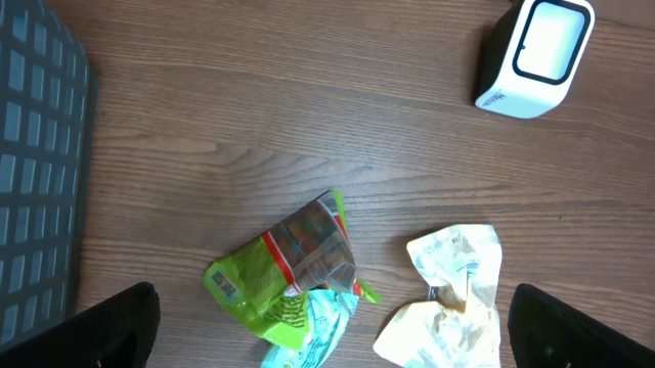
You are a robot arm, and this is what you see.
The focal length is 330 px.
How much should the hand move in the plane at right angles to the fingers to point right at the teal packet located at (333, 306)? 0.005 metres right; 0.190 metres down.
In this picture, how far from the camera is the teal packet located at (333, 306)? 0.342 metres.
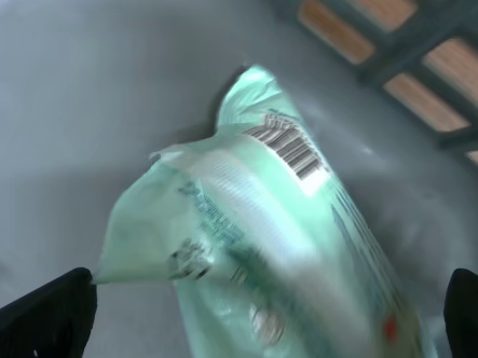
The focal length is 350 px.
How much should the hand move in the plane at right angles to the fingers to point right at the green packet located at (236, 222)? 0.009 metres left; 0.002 metres up.
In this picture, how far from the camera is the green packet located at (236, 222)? 0.119 metres.
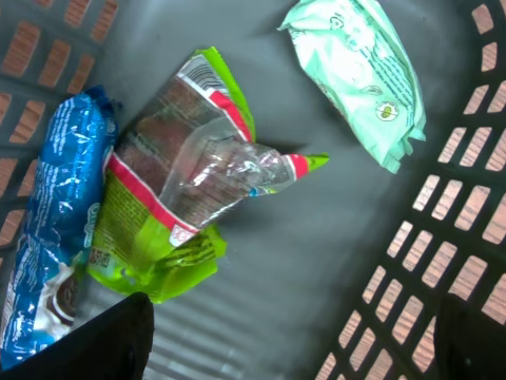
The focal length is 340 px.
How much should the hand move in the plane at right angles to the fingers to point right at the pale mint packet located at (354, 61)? 0.040 metres right; 0.051 metres up.
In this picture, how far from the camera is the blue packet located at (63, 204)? 0.194 metres.
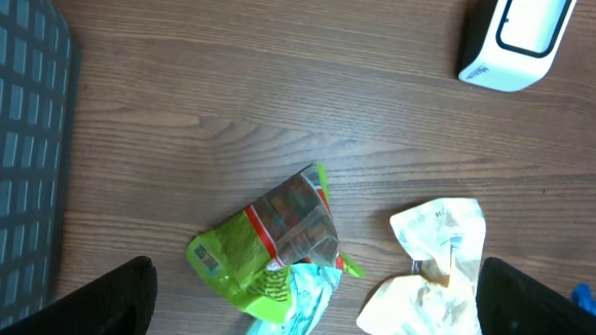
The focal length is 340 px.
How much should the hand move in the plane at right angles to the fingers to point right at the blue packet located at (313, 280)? 0.002 metres right; 0.190 metres down.
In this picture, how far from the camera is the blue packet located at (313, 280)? 0.343 metres.
